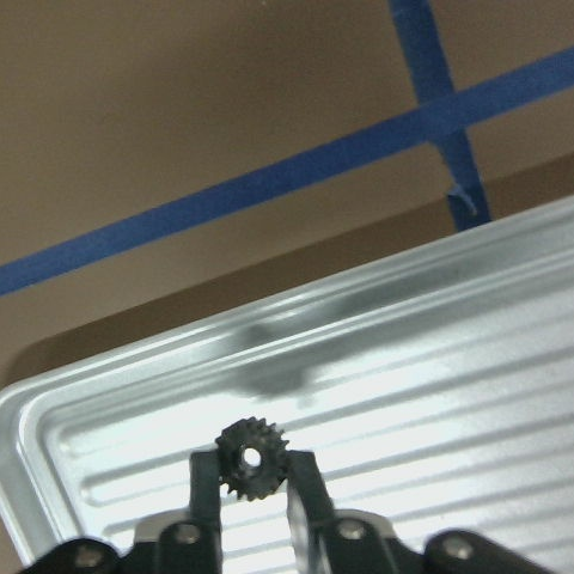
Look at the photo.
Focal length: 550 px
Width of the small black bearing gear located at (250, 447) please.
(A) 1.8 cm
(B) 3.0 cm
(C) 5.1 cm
(A)
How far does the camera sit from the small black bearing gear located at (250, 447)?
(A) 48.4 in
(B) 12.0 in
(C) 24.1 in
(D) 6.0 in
(D)
